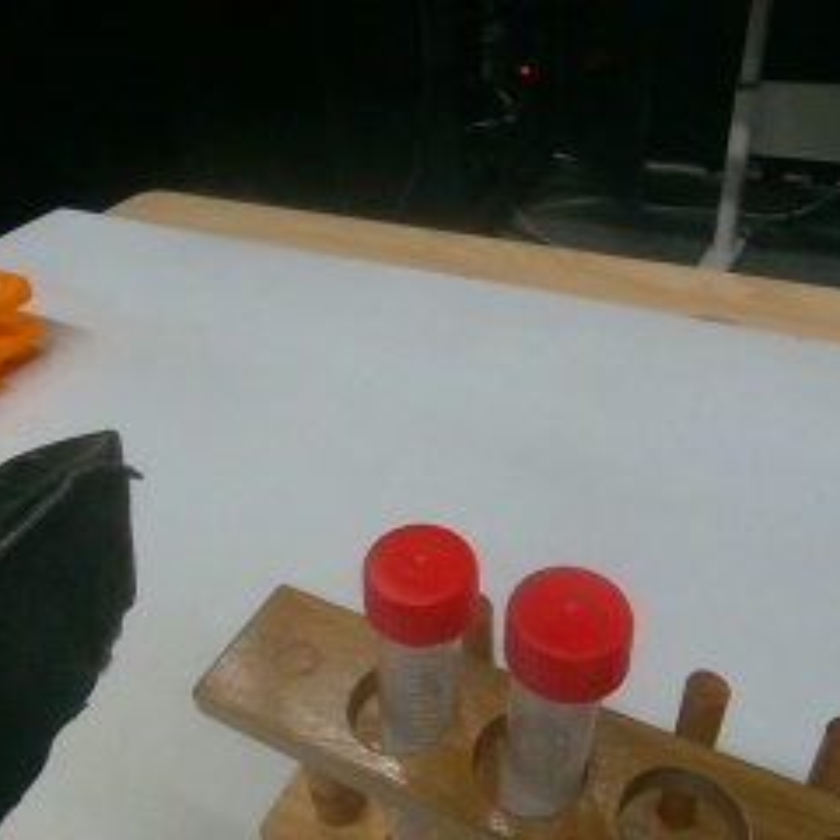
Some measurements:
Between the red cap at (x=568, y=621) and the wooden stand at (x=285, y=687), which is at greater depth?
wooden stand
